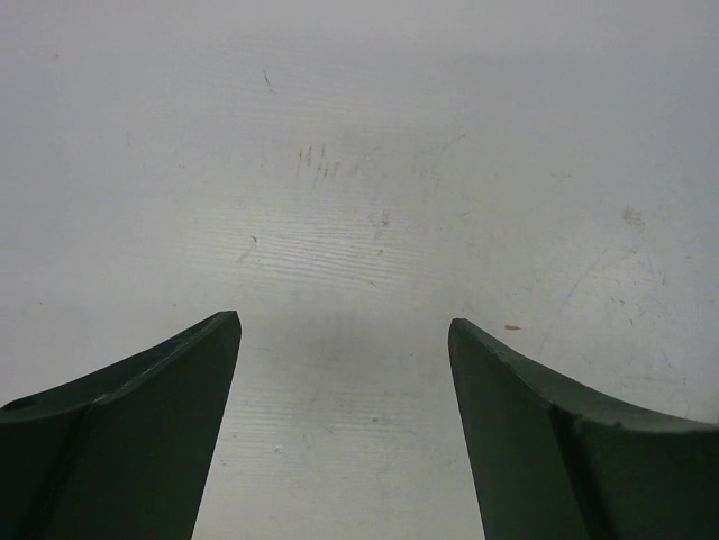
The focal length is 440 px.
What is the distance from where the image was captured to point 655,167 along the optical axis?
0.343m

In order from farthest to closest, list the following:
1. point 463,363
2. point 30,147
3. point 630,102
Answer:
point 630,102
point 30,147
point 463,363

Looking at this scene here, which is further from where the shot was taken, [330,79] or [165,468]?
[330,79]

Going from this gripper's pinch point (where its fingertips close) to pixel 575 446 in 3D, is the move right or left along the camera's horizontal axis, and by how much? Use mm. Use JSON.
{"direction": "right", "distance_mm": 36}

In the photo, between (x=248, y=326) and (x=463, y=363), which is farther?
(x=248, y=326)

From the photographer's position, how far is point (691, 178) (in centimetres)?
34.6

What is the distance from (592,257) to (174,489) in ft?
1.093

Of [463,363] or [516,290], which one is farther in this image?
[516,290]

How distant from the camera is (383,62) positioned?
0.328 metres

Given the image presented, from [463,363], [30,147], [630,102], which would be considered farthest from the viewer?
[630,102]

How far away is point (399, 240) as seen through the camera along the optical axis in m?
0.328

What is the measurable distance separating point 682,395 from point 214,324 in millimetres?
375

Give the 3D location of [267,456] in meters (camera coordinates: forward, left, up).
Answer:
(0.320, 0.065, -0.131)

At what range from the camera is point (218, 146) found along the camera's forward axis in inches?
12.55

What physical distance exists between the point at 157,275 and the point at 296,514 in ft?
0.658

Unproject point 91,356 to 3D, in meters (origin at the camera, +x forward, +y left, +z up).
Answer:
(0.311, 0.189, -0.057)

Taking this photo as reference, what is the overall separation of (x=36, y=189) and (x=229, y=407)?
0.678ft

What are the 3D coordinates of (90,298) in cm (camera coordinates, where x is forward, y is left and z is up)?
(31.1, 19.0, -1.7)

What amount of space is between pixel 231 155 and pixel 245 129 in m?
0.021

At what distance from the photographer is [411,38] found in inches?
12.99

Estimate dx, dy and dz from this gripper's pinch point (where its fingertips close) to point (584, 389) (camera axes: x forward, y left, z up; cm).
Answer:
(-6.5, -4.9, -0.5)

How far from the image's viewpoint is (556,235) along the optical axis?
1.105ft

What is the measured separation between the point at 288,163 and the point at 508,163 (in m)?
0.166

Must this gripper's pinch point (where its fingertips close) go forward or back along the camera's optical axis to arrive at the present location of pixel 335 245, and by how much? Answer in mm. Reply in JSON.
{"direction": "forward", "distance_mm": 175}

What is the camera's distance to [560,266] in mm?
337

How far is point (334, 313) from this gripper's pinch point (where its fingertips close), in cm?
17.5

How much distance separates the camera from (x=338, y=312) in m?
0.324
